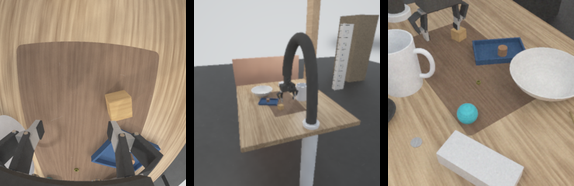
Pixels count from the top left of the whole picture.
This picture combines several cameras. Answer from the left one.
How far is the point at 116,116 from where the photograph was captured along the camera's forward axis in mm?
138

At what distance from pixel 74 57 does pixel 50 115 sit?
98 mm

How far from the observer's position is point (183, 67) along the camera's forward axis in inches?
6.01

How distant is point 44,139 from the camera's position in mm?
182

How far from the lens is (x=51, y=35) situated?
12.7 cm

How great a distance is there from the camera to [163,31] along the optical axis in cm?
13.2

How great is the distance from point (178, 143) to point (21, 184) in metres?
0.347

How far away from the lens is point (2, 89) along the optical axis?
0.474 ft

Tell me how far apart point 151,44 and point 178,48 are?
6.2 cm

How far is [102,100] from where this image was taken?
0.162m

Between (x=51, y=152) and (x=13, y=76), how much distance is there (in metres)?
0.166

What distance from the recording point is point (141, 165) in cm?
21.0

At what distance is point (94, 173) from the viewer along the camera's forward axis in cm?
22.9

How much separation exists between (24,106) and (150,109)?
213 millimetres

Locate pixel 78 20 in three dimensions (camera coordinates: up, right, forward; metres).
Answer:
(0.095, -0.017, 0.123)

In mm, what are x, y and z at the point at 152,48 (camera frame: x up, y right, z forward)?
(66, 90, 140)

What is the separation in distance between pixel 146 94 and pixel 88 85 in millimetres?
94

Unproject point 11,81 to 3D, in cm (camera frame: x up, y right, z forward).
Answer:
(1.9, -12.9, 14.2)
